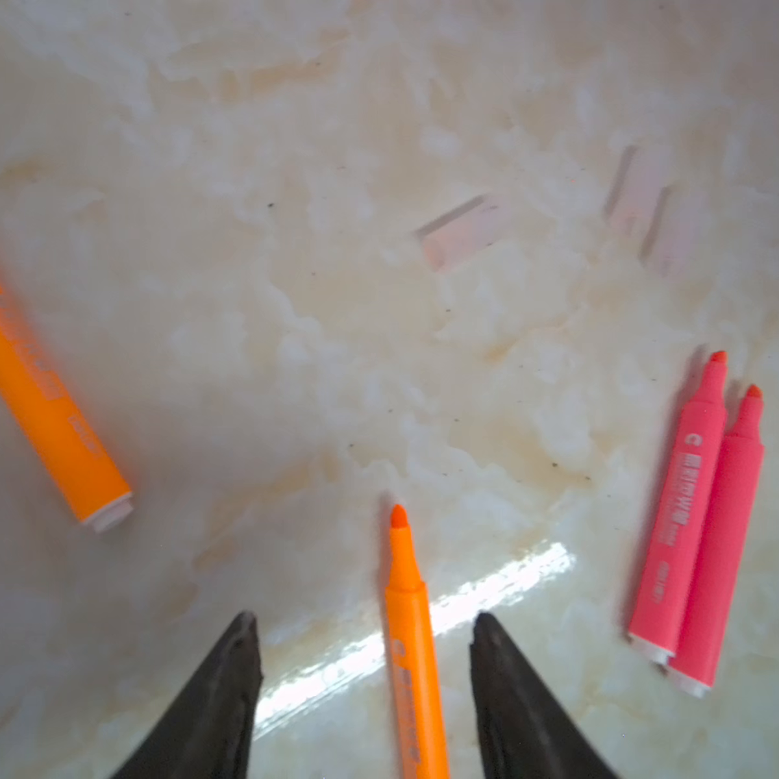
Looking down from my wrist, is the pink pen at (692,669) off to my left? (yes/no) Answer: No
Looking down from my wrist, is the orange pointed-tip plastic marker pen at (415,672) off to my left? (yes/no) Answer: No
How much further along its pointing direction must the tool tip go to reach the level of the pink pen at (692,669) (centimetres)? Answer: Around 4.0 centimetres to go.
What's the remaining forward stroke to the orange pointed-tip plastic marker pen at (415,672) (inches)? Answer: Close to 1.1 inches.
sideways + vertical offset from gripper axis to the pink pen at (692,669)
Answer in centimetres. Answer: It's 12.7 centimetres to the right and 7.5 centimetres down in the gripper's frame.
